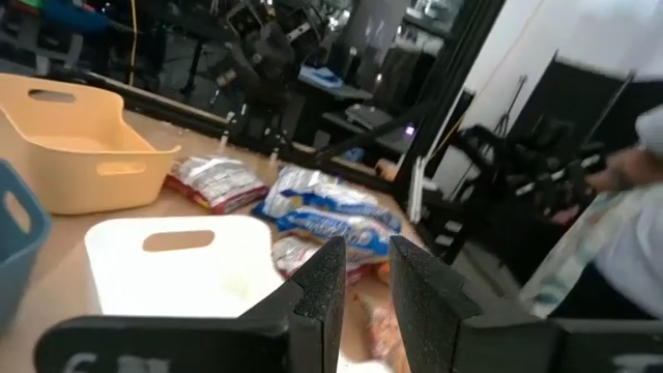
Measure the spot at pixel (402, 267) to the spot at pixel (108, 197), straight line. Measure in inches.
About 14.2 inches
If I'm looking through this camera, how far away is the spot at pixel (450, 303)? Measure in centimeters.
About 6.3 centimeters
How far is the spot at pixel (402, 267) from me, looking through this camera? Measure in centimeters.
About 8.8 centimeters
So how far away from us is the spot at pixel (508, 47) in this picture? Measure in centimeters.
About 285.4 centimeters
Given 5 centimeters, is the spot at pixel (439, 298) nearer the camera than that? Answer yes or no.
No
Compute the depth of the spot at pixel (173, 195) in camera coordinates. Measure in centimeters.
About 43.9 centimeters
